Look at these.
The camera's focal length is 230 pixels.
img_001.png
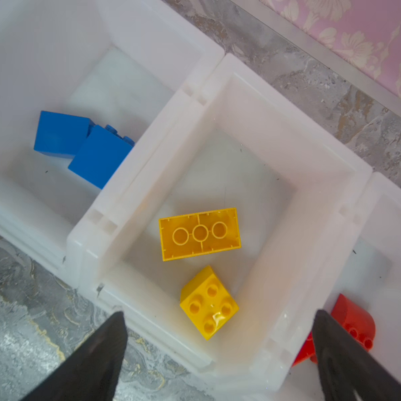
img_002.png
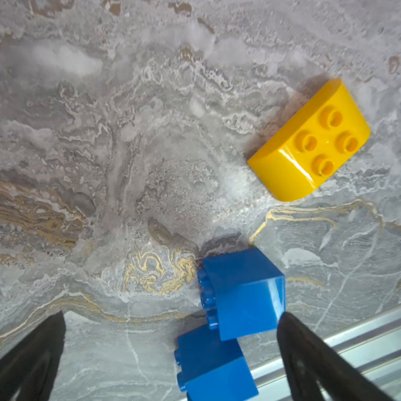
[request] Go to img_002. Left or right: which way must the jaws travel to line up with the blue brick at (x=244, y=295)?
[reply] right
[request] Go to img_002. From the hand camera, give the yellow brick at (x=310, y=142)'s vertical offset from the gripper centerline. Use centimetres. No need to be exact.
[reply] 6 centimeters up
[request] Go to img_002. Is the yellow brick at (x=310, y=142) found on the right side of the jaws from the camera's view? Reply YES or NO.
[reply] YES
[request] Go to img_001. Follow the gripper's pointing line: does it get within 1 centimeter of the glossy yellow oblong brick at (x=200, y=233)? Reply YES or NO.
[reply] NO
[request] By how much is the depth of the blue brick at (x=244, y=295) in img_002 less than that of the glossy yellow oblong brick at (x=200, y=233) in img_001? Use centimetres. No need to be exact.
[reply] 6 centimeters
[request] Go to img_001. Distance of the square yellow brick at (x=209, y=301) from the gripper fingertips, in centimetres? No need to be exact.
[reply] around 7 centimeters
